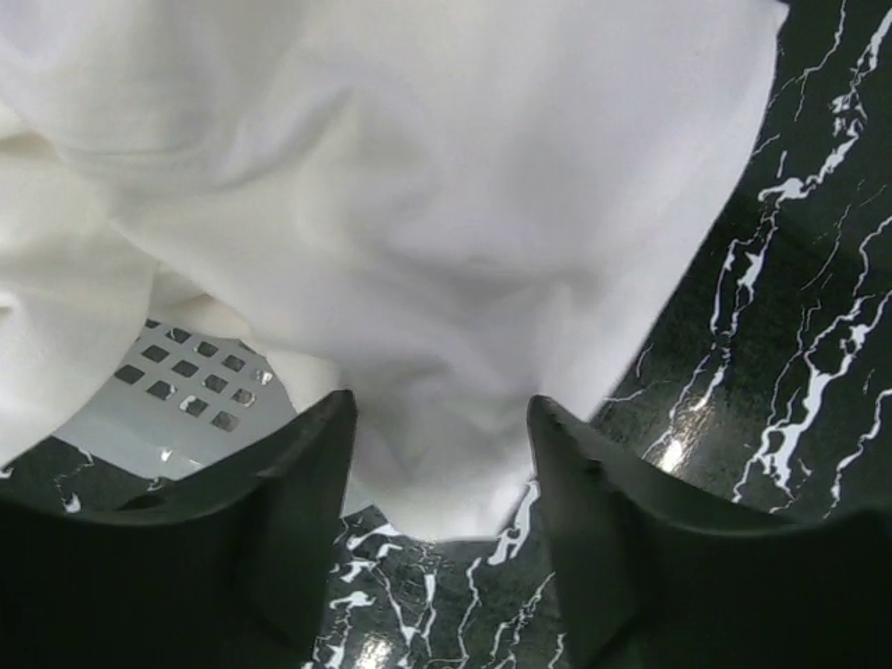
depth of the white t-shirt at (418, 209) - 12.2 cm
sideways alignment to the white t-shirt at (418, 209) - 0.5 cm to the left
